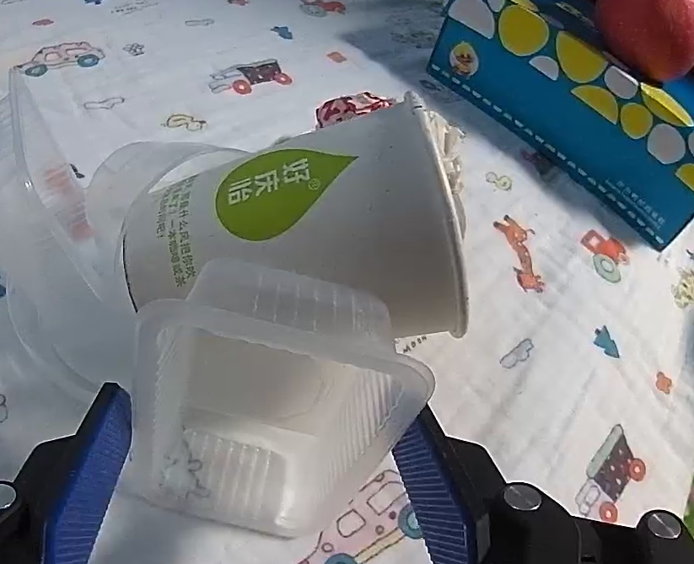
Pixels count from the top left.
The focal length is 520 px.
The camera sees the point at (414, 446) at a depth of 4.2 inches.
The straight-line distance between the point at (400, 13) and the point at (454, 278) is 15.5 inches.
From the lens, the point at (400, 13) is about 16.6 inches away.
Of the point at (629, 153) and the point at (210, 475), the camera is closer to the point at (210, 475).
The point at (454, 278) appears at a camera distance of 4.4 inches.
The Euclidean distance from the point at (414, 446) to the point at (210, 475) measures 2.4 inches.
